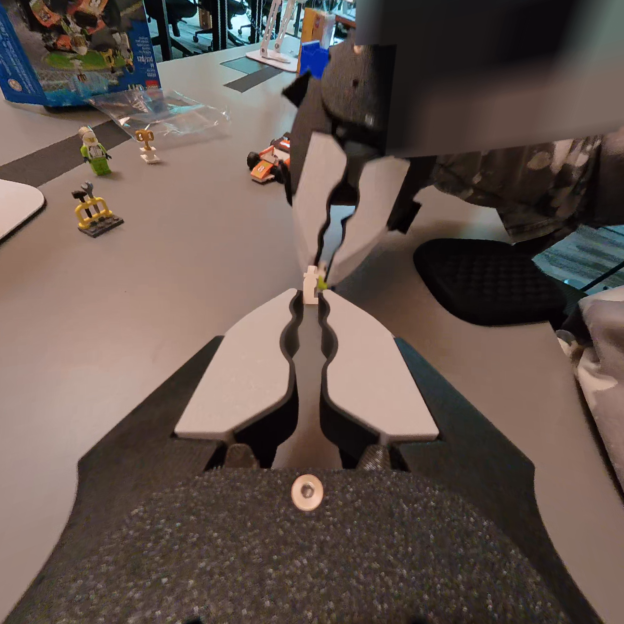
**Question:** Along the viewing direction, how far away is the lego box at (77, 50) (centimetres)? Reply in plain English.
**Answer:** The depth is 32.7 centimeters.

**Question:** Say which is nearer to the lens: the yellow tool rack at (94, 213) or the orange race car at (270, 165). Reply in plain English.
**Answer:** The yellow tool rack is nearer the lens.

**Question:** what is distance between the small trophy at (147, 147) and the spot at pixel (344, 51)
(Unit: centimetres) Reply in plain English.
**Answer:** About 27.1 centimeters apart.

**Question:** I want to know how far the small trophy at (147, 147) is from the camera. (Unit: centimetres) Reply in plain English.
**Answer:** I'd estimate 31.4 centimeters.

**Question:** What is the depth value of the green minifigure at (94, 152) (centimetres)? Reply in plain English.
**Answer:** It's 27.3 centimeters away.

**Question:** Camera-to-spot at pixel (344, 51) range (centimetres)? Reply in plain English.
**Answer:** Estimated at 15.7 centimeters.

